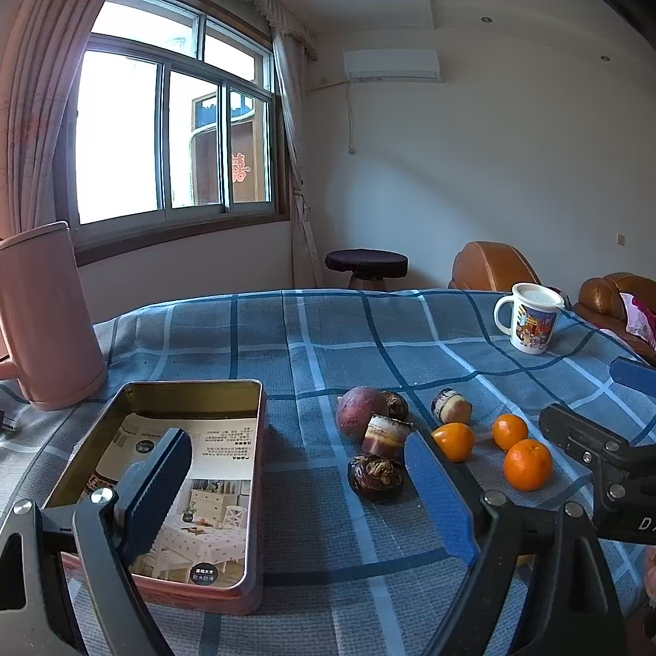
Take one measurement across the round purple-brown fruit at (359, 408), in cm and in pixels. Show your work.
Physical size ≈ 4.7 cm
Endpoints: (339, 428), (378, 391)
Apparent size = √((378 - 339)² + (428 - 391)²) = 54 px
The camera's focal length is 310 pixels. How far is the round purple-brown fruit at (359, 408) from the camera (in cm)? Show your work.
Distance from the camera = focal length · physical size / apparent size = 310 · 4.7 / 54 = 27.0 cm
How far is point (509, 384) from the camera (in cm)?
33.6
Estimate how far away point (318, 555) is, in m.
0.172
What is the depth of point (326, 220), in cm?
258.3
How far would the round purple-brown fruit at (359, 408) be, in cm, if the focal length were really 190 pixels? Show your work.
Distance from the camera = focal length · physical size / apparent size = 190 · 4.7 / 54 = 16.5 cm
